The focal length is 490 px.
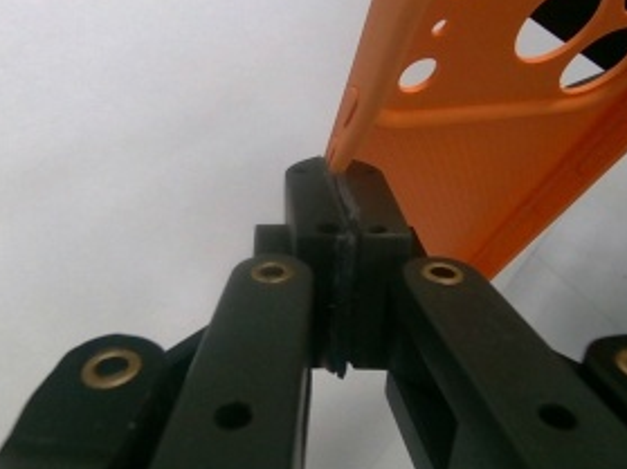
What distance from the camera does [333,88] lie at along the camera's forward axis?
1.150 ft

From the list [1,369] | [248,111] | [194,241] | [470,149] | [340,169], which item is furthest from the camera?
[248,111]

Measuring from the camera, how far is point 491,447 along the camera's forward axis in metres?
0.053

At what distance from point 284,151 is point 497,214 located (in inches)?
6.53

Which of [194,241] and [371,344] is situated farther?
[194,241]

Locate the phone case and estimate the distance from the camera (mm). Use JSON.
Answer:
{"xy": [538, 117], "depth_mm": 134}

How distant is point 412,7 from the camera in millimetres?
87

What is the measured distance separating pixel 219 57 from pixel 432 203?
234mm

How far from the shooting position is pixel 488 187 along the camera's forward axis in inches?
6.23

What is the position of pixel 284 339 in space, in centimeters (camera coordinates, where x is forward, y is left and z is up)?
(6.6, 0.4, -1.4)

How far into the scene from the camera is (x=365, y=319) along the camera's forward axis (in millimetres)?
92

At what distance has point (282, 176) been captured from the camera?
0.298 metres

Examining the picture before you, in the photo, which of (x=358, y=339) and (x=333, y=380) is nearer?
(x=358, y=339)

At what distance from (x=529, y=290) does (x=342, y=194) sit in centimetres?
24.1

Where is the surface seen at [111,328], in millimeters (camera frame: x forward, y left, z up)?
(224, 95, -44)

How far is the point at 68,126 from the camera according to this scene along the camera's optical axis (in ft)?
0.901

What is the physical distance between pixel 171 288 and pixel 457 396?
0.203 metres

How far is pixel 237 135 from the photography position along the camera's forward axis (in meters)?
0.305
